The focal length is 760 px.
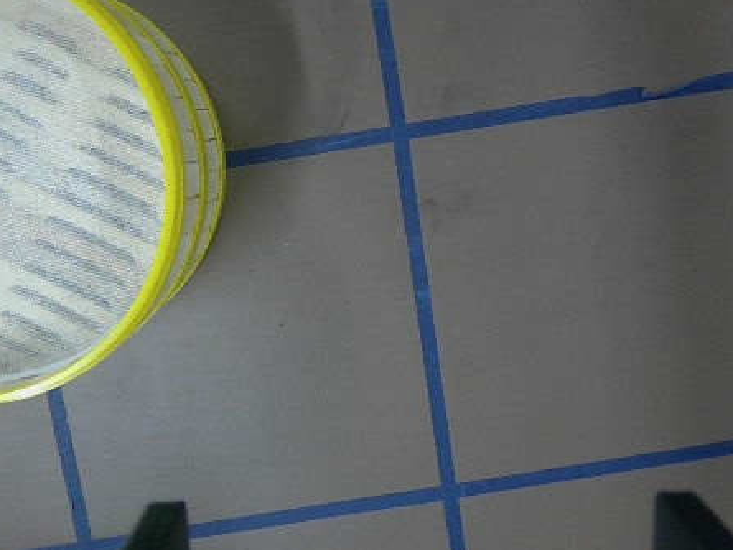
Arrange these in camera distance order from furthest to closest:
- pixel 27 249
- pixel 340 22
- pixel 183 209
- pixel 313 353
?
pixel 313 353 > pixel 340 22 > pixel 27 249 > pixel 183 209

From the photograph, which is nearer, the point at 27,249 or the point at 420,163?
the point at 27,249

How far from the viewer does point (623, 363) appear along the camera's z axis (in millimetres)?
499

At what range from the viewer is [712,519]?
0.134 meters

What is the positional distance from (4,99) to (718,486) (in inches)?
19.52

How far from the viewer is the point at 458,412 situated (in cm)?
50.3

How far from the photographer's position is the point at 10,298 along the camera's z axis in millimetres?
396

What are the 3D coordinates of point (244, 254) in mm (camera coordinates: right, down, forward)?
(-77, -13, 480)

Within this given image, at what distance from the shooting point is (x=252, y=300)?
1.595ft

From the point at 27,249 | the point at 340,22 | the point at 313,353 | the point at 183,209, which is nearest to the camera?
the point at 183,209

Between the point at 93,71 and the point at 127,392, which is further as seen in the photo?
the point at 127,392

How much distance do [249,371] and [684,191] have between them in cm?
29.9

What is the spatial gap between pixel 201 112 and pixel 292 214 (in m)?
0.089

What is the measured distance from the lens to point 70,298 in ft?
1.300

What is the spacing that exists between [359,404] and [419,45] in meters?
0.231

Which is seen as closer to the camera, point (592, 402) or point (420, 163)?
point (420, 163)

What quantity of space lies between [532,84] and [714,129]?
0.118 meters

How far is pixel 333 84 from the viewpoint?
0.461 metres

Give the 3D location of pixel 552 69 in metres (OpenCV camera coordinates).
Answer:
(0.115, -0.126, 0.462)

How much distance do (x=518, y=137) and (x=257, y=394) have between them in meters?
0.233

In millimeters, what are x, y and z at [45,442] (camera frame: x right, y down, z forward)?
(-209, 108, 502)

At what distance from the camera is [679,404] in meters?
0.505

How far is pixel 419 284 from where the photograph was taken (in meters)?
0.486
